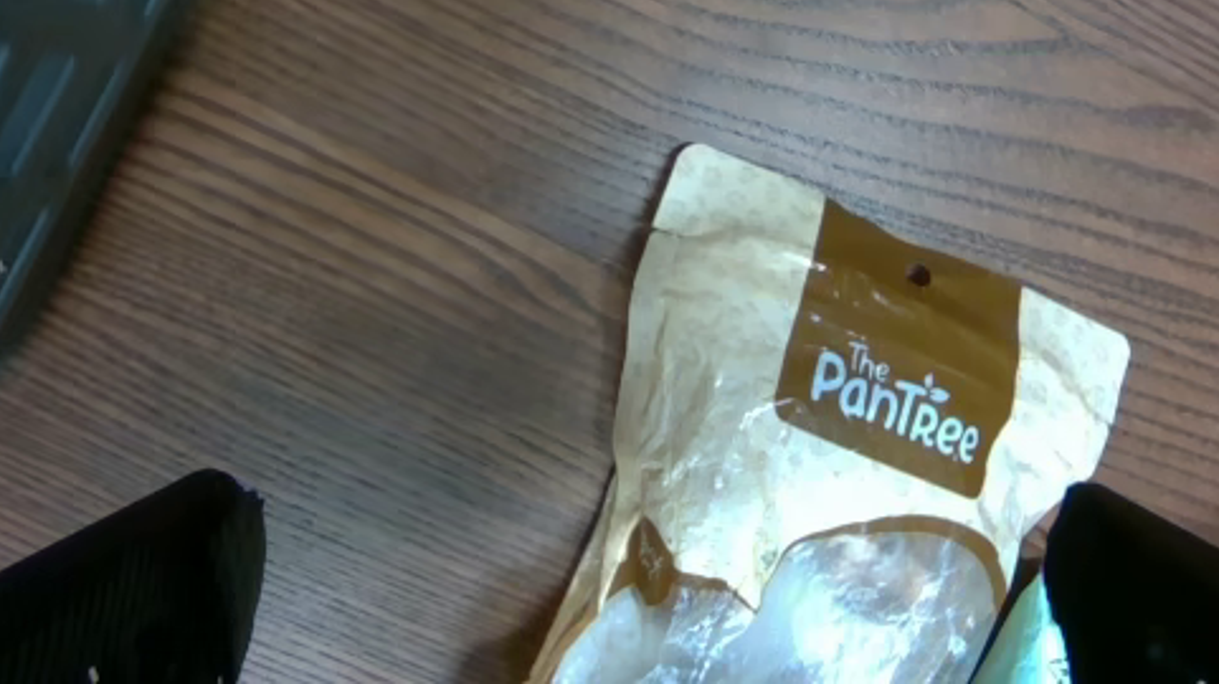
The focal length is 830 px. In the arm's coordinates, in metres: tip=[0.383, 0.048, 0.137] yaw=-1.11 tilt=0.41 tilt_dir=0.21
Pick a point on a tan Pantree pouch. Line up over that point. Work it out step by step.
Tan Pantree pouch: at (870, 393)
Spot straight below the gripper: (586, 317)
Gap right in the picture: about 0.073 m
Gap up in the picture: about -0.015 m
Picture right, in the arm's axes = (cos(yaw), sin(yaw)) = (cos(-1.11), sin(-1.11)) = (0.445, -0.896)
Picture up, in the arm's axes = (-sin(yaw), cos(yaw)) = (0.896, 0.445)
Move = gap right * picture right + gap up * picture up = 0.073 * (0.445, -0.896) + (-0.015) * (0.896, 0.445) = (0.019, -0.072) m
Target = tip + move = (0.383, 0.048) + (0.019, -0.072) = (0.402, -0.024) m
Distance to move = sqrt(0.019^2 + (-0.072)^2) = 0.074 m
Already lined up (within 0.02 m)? 0.074 >= 0.02, so no
